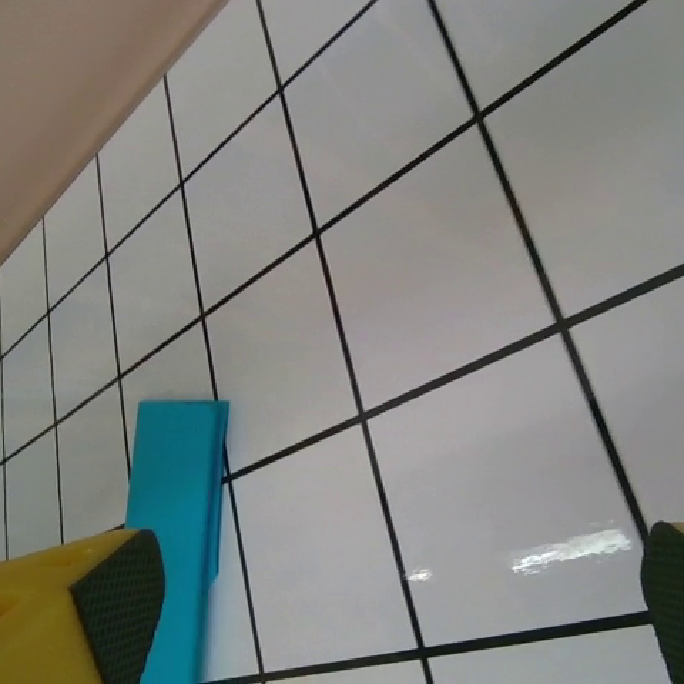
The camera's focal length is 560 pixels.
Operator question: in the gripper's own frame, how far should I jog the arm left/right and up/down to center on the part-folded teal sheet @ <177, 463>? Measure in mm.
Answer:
left: 130, then down: 139
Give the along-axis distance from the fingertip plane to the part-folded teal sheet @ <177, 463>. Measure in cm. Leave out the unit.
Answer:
20.1
